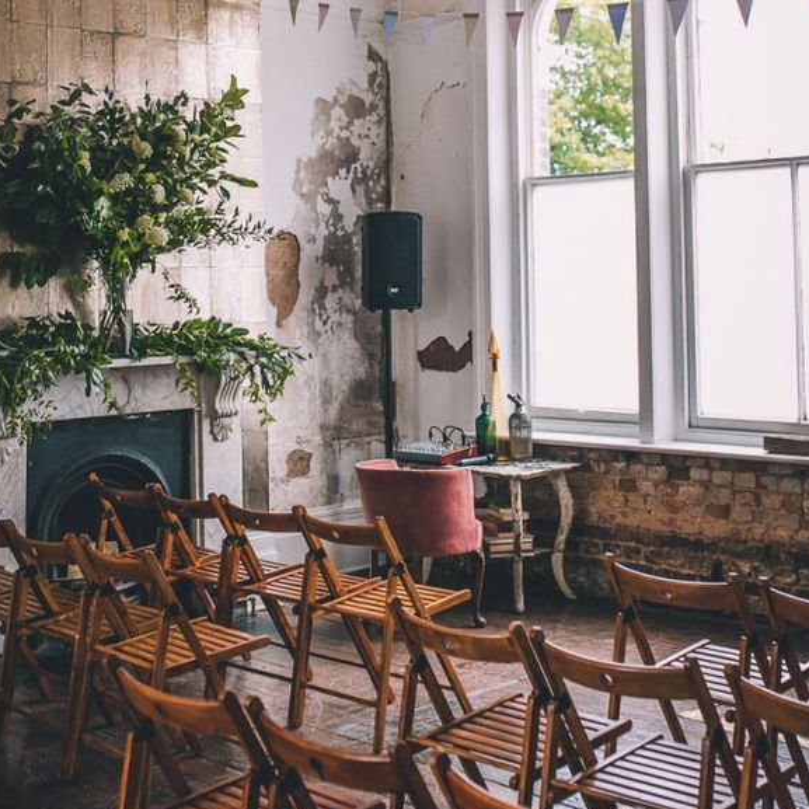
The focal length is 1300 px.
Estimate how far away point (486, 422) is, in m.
7.938
